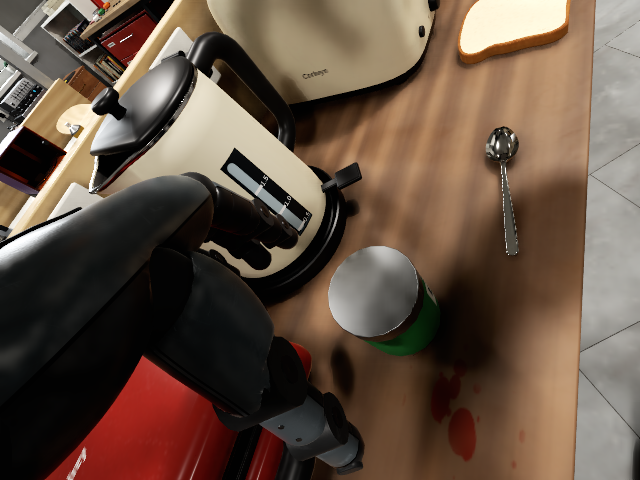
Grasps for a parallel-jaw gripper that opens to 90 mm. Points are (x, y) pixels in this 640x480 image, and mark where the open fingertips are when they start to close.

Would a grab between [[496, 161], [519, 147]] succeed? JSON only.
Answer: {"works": false, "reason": "too_narrow"}

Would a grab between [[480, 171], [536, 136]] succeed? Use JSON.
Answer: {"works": true}

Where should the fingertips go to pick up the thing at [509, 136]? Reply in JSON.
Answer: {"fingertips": [[488, 182], [521, 173]]}

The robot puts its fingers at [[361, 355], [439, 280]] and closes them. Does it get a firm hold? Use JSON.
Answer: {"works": true}

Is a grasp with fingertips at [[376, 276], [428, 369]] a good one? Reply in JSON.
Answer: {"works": false, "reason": "finger_hits_object"}

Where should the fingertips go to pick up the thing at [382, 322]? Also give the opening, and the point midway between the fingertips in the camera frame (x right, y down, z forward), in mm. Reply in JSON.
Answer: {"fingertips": [[347, 341], [420, 260]], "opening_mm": 90, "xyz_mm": [53, 50, 274]}

